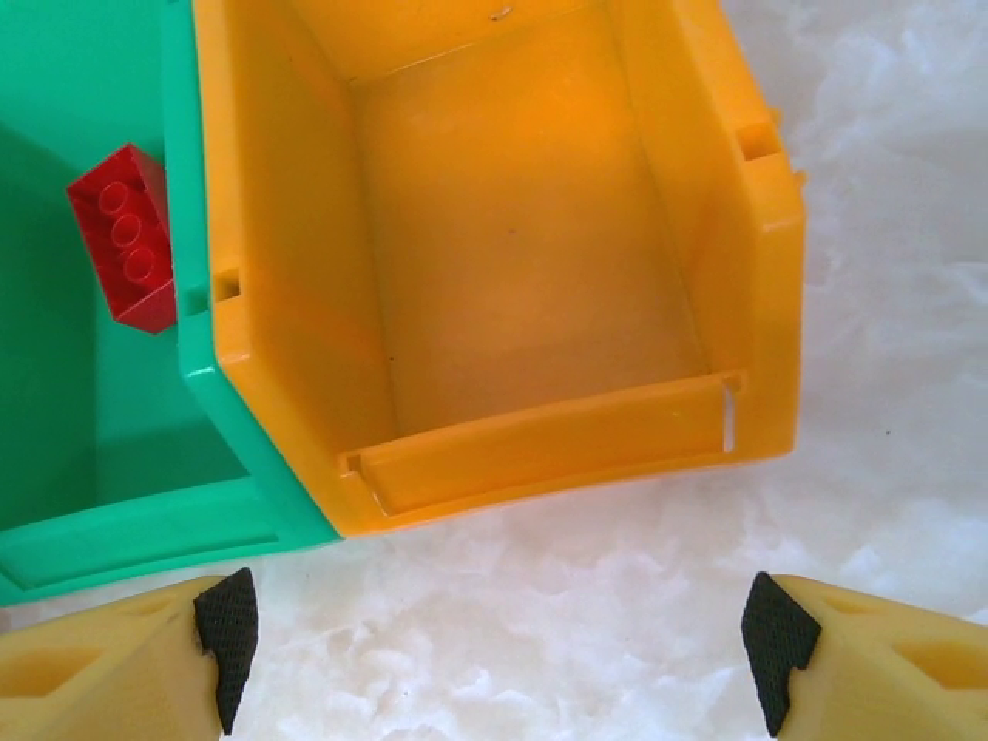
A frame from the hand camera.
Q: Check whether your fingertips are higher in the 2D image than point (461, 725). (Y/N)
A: Y.
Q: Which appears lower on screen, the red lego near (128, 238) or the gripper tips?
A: The gripper tips.
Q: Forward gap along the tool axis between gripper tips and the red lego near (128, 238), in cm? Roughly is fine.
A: 16 centimeters.
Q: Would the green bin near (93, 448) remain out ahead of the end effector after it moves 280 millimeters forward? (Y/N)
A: N.
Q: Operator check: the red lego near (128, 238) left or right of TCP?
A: Left.
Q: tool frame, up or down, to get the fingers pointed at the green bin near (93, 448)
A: Down.
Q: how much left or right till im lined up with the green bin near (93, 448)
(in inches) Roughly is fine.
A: 6 inches left.
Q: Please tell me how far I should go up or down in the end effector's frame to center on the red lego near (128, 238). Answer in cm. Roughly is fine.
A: 2 centimeters up.
